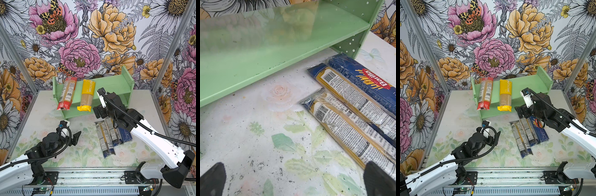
nearer the camera? the dark blue Barilla box at (x=383, y=93) or the mint-green shelf at (x=240, y=44)
Answer:
Closer: the mint-green shelf
Could you work out the distance between the point at (x=322, y=118) and the dark blue Barilla box at (x=383, y=93)?
Answer:
approx 7.2 inches
How far into the scene is the point at (x=217, y=24), counting from the camera?
Answer:
I'd say 10.9 inches.
Between the point at (x=228, y=63) and the mint-green shelf at (x=240, y=44), how far is it?
Answer:
They're about 2.0 inches apart.
